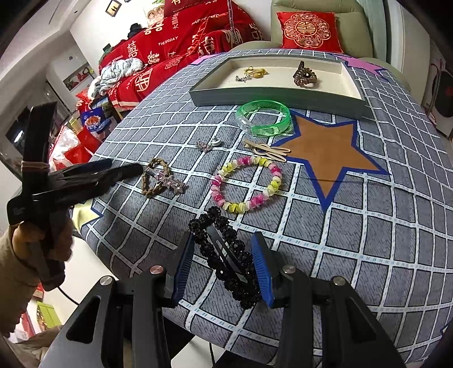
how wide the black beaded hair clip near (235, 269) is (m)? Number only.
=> 0.025
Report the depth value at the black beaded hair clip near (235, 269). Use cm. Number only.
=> 10.6
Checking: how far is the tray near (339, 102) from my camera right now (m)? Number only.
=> 0.175
